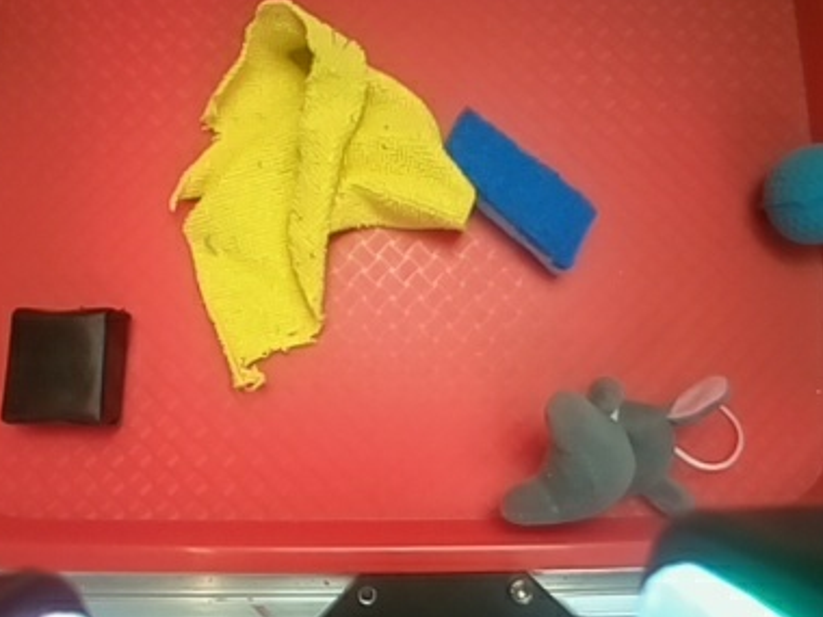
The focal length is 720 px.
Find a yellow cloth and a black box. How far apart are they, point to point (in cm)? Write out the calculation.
Yellow cloth: at (299, 182), depth ≈ 27.7 cm
Black box: at (66, 369), depth ≈ 26.7 cm
Gap in the image plane ≈ 11.4 cm
Depth gap = 27.7 − 26.7 = 1.0 cm
Distance = √(gap in the image plane² + depth gap²) = √(11.4² + 1.0²) = 11.4 cm
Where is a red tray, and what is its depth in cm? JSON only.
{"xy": [373, 509], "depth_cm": 28.6}
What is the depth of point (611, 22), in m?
0.304
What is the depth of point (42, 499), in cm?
28.6
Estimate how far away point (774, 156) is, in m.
0.300
